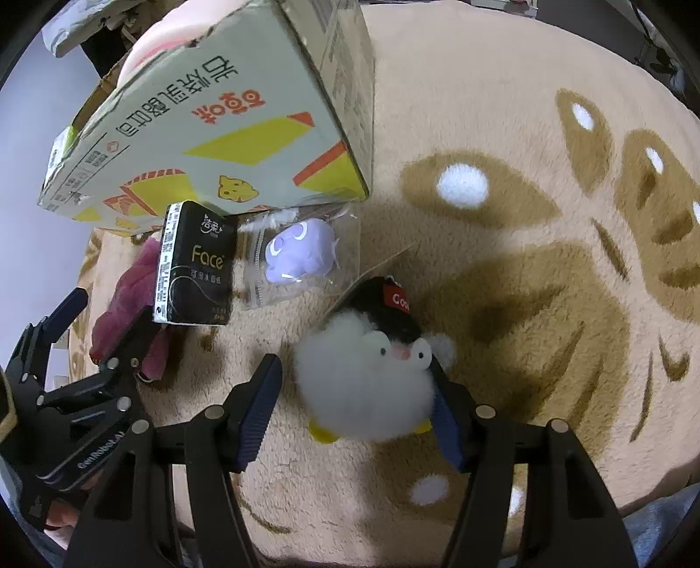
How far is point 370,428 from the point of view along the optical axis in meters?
0.088

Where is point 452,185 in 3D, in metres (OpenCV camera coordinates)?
(0.054, -0.054, 0.126)

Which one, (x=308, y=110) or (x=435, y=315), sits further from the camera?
(x=435, y=315)

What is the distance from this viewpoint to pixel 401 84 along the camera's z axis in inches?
5.78

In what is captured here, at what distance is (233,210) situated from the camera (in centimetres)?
14.6

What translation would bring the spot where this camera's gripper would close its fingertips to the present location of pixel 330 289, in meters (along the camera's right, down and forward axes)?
(-0.011, -0.037, 0.006)

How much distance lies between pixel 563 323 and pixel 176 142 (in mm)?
186

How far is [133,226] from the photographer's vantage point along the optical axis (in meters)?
0.163

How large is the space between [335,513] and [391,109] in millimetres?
248

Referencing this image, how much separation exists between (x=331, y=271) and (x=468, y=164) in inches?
3.72

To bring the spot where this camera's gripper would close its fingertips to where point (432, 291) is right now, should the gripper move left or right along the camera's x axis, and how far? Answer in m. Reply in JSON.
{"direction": "right", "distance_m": 0.037}

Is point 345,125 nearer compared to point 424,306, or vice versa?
point 345,125

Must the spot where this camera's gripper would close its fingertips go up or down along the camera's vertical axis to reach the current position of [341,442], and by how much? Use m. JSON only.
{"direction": "down", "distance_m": 0.042}

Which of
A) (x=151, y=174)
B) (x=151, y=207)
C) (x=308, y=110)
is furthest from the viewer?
(x=151, y=207)

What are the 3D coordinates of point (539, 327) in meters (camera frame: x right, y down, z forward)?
(0.090, 0.017, 0.104)

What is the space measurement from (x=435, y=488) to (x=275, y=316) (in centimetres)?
12.6

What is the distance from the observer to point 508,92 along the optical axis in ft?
0.407

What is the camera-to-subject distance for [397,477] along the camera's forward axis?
11.1 centimetres

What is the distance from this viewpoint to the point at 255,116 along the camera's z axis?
0.232ft

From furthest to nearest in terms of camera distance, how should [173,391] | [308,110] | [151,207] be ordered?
[173,391]
[151,207]
[308,110]

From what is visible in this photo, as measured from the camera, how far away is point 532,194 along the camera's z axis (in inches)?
4.45

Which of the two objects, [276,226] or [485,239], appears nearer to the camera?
[485,239]

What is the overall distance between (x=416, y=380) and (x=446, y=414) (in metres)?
0.017

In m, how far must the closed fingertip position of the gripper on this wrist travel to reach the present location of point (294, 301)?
0.044

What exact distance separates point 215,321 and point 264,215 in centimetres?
7.0

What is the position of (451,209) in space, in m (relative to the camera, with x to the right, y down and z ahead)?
(0.051, -0.040, 0.124)

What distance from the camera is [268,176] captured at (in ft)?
0.363
